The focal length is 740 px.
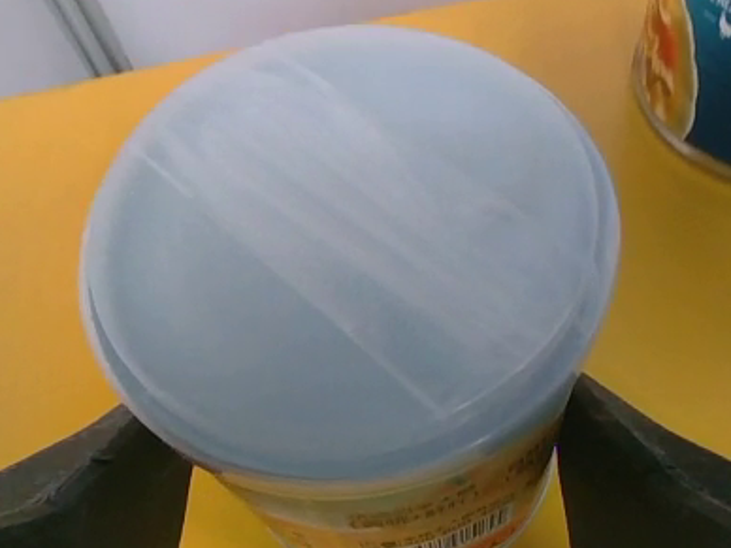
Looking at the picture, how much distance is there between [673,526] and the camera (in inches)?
3.45

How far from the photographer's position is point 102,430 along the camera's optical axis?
10.9 cm

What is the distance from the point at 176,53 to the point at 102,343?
2.150 feet

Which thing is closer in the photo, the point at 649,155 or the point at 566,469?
the point at 566,469

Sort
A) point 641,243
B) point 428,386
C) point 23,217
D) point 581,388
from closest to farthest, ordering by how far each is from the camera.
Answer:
point 428,386, point 581,388, point 641,243, point 23,217

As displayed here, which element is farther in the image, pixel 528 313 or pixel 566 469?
pixel 566 469

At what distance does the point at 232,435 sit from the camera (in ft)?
0.272

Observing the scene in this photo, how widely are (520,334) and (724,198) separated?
14.0 centimetres

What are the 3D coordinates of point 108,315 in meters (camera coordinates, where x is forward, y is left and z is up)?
(0.093, 0.032, -0.005)

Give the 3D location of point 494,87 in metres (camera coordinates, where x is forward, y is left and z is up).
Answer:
(0.108, -0.019, 0.027)

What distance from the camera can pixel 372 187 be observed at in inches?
3.90

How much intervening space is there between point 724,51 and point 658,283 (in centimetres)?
5.8

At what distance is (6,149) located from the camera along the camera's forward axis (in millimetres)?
242

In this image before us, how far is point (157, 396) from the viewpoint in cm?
8.7

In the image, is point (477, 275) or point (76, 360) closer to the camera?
point (477, 275)

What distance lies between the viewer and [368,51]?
114 mm

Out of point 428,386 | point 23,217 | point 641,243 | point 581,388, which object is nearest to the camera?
point 428,386

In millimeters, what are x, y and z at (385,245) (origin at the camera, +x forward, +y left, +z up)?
(94, -3, 4)

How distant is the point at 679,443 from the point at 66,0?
0.712m

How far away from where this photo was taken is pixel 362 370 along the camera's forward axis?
0.280 ft

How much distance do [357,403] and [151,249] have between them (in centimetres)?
3.5

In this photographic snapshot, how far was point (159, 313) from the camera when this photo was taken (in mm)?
92

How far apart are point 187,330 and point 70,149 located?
0.561 feet
